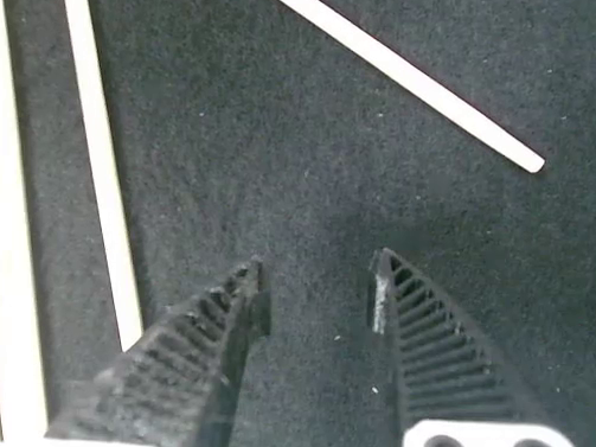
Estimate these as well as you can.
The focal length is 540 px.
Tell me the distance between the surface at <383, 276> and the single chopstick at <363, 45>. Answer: Around 73mm.
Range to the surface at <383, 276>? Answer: Around 124mm.
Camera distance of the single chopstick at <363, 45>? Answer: Around 158mm.
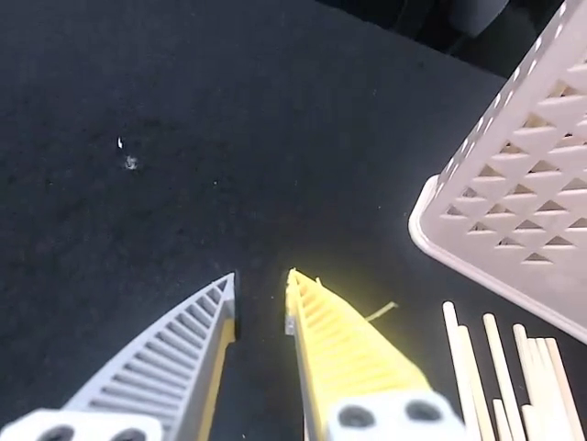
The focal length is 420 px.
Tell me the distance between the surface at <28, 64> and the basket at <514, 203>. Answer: Around 285mm.
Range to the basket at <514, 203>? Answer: Around 194mm.
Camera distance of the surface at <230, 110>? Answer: Around 272mm.
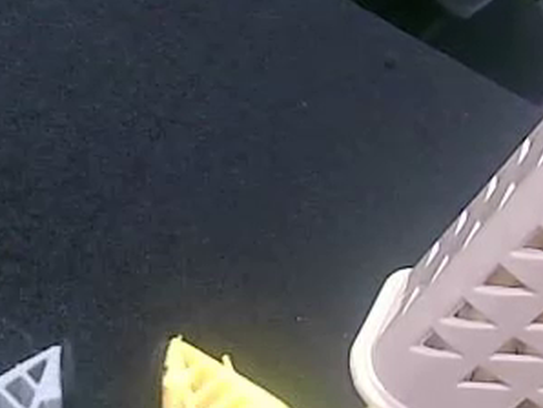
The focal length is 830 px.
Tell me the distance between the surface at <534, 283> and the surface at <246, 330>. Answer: Around 87mm.
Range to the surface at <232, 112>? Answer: Around 336mm.
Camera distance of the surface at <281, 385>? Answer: Around 255mm.
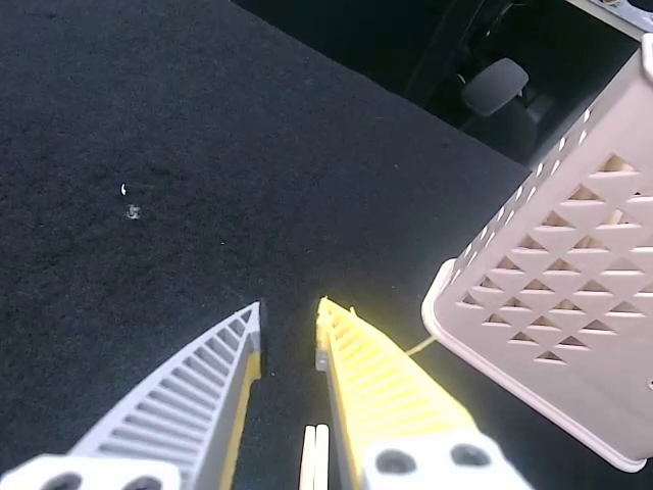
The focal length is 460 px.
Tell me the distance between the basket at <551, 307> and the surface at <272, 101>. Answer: Around 241mm.
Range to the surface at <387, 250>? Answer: Around 292mm.
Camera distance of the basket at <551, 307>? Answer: Around 215mm.
